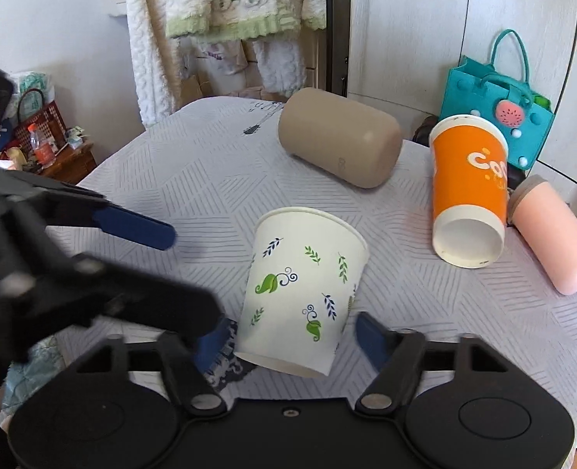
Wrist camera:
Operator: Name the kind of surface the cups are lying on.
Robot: A table with a pale, patterned covering
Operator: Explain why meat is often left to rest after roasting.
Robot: Resting lets the juices settle back through the meat so that fewer run out when it is carved.
Operator: Which sits further from the lens, the teal bag seen at x=498, y=103 or the spot at pixel x=440, y=285?
Robot: The teal bag seen at x=498, y=103 is more distant.
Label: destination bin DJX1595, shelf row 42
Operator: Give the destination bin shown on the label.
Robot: DJX1595
Operator: How much distance separates the camera from the beige cup seen at x=339, y=138?
Robot: 238 millimetres.
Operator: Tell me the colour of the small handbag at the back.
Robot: The small handbag is teal.
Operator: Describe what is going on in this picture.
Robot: A dark robotic gripper reaches over a pale patterned surface where several cups are lying. The nearest cup has a leafy print, and others lie further back. A small teal bag stands behind them, with fabric hanging in the background.
